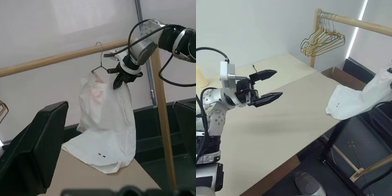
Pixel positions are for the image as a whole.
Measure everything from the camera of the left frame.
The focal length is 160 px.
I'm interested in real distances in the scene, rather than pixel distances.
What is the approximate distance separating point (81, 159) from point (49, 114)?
1.509 ft

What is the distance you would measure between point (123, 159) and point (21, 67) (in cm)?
48.0

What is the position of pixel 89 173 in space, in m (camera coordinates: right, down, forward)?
(-0.023, 0.204, 0.435)

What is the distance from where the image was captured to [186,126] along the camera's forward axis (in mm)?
88

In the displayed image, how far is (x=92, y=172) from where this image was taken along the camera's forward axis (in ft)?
1.435

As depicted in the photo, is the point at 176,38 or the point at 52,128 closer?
the point at 52,128

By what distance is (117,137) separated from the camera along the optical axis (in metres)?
0.552

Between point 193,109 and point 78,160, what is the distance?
1.550ft

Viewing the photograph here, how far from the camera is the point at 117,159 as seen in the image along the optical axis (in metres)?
0.459

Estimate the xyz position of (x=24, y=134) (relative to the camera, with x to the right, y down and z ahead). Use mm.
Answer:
(-30, 15, 68)

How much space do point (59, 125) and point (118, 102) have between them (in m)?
0.487

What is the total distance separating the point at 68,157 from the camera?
0.529m

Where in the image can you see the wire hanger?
(101, 66)

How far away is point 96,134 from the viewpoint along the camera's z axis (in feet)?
2.013

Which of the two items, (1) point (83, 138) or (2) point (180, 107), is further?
(1) point (83, 138)

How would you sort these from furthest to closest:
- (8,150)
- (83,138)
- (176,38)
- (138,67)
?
1. (83,138)
2. (138,67)
3. (176,38)
4. (8,150)

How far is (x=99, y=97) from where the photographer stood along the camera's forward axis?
1.958 ft

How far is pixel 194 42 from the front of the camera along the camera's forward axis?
0.320 metres

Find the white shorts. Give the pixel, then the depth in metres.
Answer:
(104, 123), 0.606 metres
